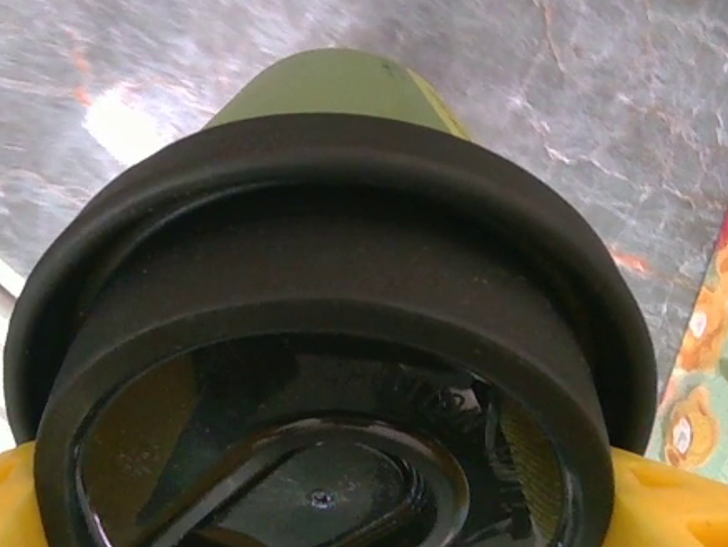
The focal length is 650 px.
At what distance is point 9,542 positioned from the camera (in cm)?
6.8

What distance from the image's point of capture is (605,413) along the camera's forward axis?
0.09m

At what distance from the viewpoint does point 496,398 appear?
7.6cm

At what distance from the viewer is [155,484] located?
0.272ft

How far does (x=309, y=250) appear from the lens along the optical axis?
6.7 centimetres

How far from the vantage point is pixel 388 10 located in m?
0.24

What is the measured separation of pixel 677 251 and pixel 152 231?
0.24 metres

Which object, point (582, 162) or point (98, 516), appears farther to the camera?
point (582, 162)

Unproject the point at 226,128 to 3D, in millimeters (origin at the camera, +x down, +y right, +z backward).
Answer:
(-17, -16, -76)

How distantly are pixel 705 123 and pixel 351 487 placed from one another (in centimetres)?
22.4

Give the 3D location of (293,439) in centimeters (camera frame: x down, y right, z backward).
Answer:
(2.0, -0.9, -7.9)

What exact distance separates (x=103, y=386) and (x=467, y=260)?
0.04 metres

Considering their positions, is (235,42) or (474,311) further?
(235,42)

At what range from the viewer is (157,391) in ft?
0.25

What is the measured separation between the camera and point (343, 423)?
0.08m

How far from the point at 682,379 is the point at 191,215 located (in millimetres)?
260

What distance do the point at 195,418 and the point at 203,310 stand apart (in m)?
0.02

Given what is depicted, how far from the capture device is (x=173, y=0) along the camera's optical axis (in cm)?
24.3

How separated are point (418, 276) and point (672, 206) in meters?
0.23

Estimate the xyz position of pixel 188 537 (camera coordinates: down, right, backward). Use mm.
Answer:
(37, -24, -91)

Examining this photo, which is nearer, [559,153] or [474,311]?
[474,311]
